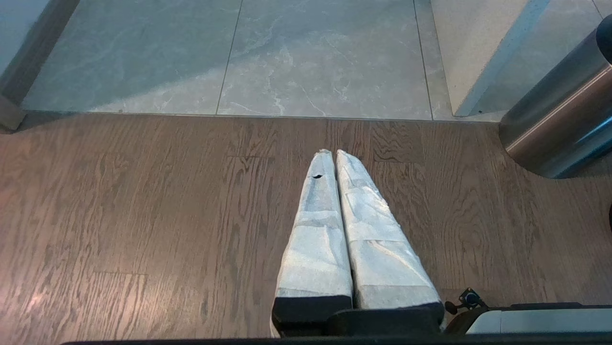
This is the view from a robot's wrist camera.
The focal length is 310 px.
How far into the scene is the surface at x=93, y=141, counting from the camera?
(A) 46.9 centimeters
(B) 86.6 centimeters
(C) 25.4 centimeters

(B)

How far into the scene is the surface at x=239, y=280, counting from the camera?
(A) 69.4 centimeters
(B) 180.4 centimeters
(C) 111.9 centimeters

(A)

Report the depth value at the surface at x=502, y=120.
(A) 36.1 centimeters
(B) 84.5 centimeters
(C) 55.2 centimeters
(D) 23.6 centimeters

(B)

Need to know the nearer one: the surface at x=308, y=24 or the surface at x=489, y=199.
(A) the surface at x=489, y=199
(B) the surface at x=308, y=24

(A)

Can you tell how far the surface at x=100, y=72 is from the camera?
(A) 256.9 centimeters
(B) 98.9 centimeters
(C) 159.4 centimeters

(B)

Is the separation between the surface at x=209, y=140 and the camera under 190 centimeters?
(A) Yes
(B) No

(A)

